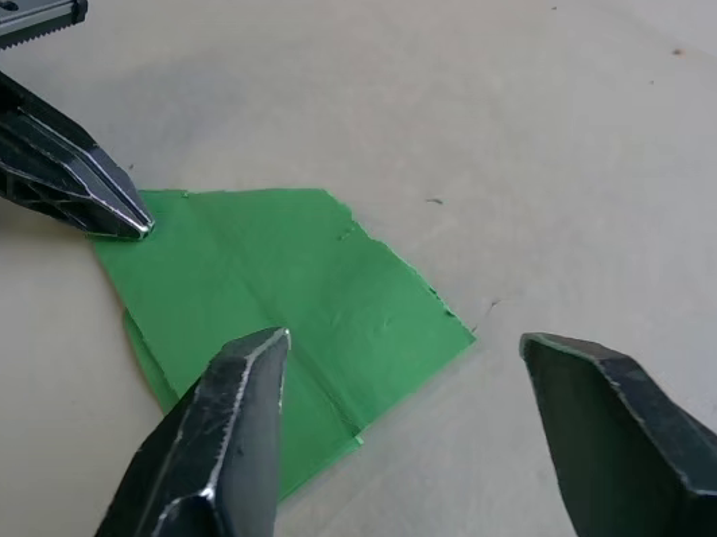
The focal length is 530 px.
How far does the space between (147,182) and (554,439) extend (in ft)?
0.52

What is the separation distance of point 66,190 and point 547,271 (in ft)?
0.48

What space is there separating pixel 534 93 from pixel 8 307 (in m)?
0.19

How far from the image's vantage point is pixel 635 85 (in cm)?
18.6

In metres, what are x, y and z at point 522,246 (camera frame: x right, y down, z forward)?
(0.050, -0.007, 0.160)

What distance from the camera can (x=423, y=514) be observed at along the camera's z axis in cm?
12.5

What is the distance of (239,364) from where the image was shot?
7.8 cm

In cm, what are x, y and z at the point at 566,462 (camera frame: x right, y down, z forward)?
(3.3, 3.1, 8.2)

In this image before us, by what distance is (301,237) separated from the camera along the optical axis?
172 millimetres

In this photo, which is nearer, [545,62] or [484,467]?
[484,467]

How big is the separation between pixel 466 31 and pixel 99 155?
14.5 centimetres

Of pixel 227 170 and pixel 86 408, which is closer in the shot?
pixel 86 408

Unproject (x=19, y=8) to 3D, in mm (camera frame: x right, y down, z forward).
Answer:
(-101, -77, 160)

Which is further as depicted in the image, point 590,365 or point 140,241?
point 140,241

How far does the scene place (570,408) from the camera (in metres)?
0.08

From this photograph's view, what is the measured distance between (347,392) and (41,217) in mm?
131

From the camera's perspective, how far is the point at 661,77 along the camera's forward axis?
18.6cm

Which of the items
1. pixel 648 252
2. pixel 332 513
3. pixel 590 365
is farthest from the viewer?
pixel 648 252

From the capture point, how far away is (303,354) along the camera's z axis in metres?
0.15

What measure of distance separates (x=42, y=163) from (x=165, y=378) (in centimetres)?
7.5

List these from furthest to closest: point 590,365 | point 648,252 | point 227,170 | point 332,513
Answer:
1. point 227,170
2. point 648,252
3. point 332,513
4. point 590,365

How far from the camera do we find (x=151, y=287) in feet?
0.55

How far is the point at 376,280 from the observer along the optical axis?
0.528 feet
